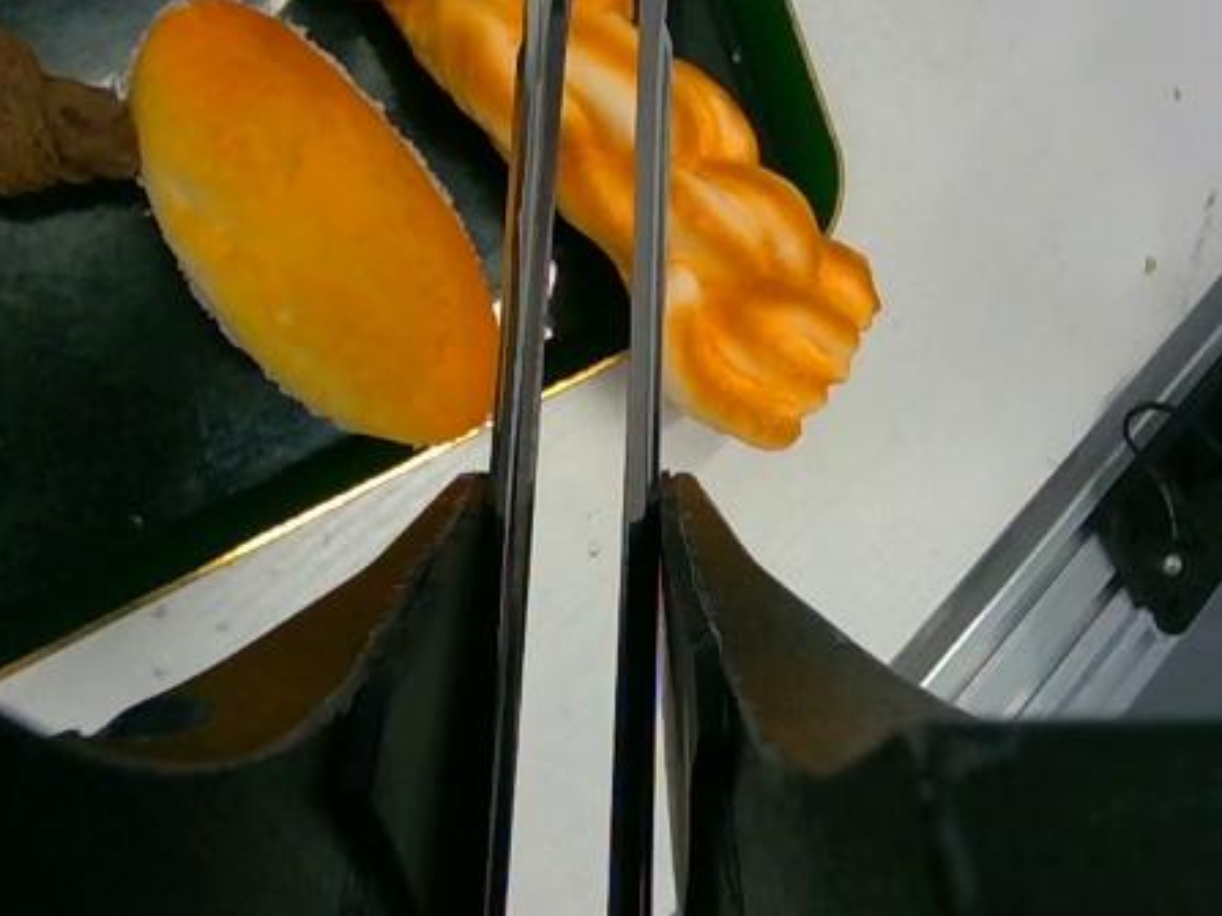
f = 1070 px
**Question:** Is there more horizontal room between the orange oval roll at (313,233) and the left edge of the photo than between it and the right edge?
(A) yes
(B) no
**Answer:** B

**Question:** Where would the tray at (15,438) land, top or bottom, once the image is given a quarter-turn clockwise?
(A) bottom
(B) top
**Answer:** B

